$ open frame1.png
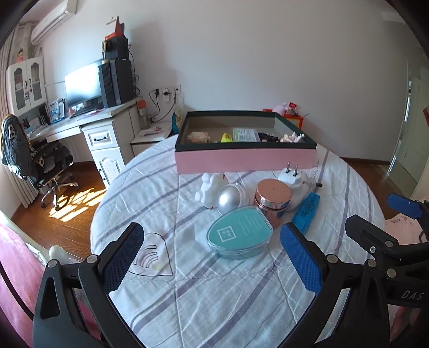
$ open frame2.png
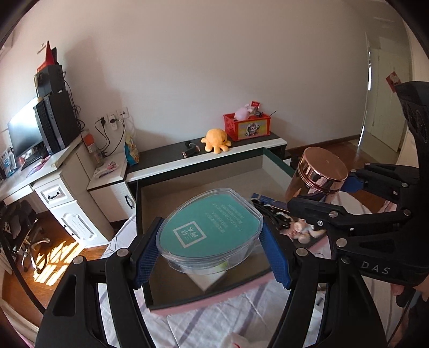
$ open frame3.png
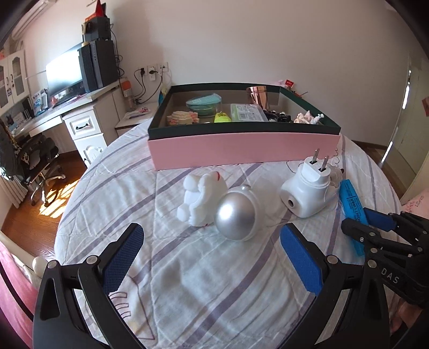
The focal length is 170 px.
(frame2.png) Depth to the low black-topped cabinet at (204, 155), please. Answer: 1084 mm.
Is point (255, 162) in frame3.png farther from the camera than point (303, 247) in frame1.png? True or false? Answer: True.
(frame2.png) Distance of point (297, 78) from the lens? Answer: 1273 mm.
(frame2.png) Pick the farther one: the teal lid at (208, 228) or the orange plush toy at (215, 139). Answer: The orange plush toy.
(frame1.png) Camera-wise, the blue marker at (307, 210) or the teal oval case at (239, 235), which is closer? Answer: The teal oval case.
